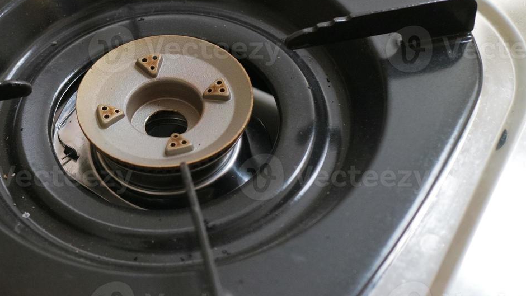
### Based on this photo, what's the distance between the gas burner cap at <165, 102> and the spot at pixel <40, 292>?
[A] 0.079 metres
[B] 0.157 metres
[B] 0.157 metres

### Estimate how far the spot at pixel <41, 119> lies from the spot at pixel <32, 290> in the physical scene.
[A] 0.246 metres
[B] 0.067 metres
[C] 0.128 metres
[D] 0.035 metres
[C] 0.128 metres

### Taking 0.3 metres as the threshold, is the gas burner cap at <165, 102> beyond it from the camera?
[A] Yes
[B] No
[A] Yes

### For this image, is the camera closer to the spot at pixel <133, 24> or not, when compared with the spot at pixel <40, 292>?
[A] No
[B] Yes
[A] No

### Is it the case that the spot at pixel <32, 290> is closer to the camera than the spot at pixel <41, 119>?
[A] No
[B] Yes
[B] Yes

